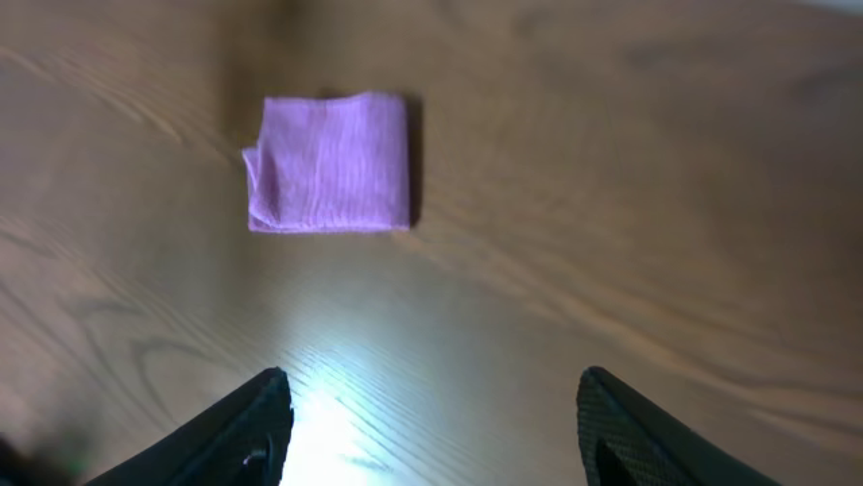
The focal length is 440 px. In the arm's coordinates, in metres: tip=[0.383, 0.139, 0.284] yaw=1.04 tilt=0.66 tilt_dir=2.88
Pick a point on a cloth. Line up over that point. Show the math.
Cloth: pixel (328, 157)
Going straight down, the gripper lands at: (496, 350)
Offset right in the image ≈ -0.147 m
Offset up in the image ≈ 0.171 m
Image right, in the arm's axes = (cos(yaw), sin(yaw)) = (cos(1.04), sin(1.04)) = (0.506, 0.862)
Image up, in the arm's axes = (-sin(yaw), cos(yaw)) = (-0.862, 0.506)
Move = offset right × image right + offset up × image up = -0.147 × (0.506, 0.862) + 0.171 × (-0.862, 0.506) = (-0.222, -0.040) m
Goal = tip + move = (0.383, 0.139) + (-0.222, -0.040) = (0.161, 0.099) m
Length of the move = √((-0.222)² + (-0.040)²) = 0.226 m
Lined up before the move (within 0.02 m)? 0.226 ≥ 0.02, so no
